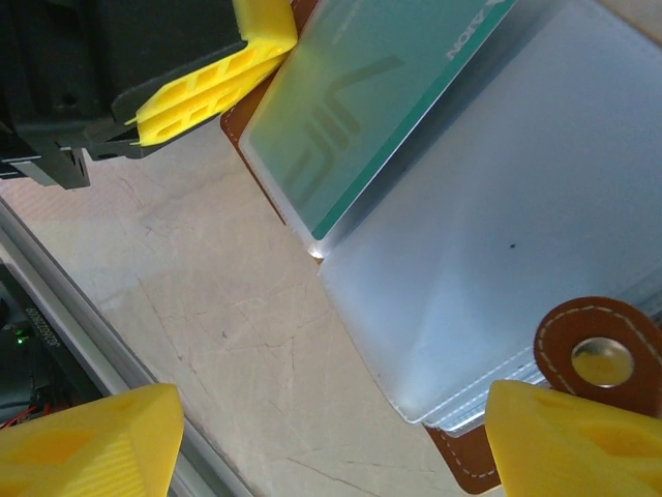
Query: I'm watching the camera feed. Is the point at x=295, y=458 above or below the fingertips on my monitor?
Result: below
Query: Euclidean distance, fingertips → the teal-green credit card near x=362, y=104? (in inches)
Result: approx. 3.2 in
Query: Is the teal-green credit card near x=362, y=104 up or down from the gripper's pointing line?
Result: up
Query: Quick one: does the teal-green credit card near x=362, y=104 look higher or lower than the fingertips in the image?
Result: higher
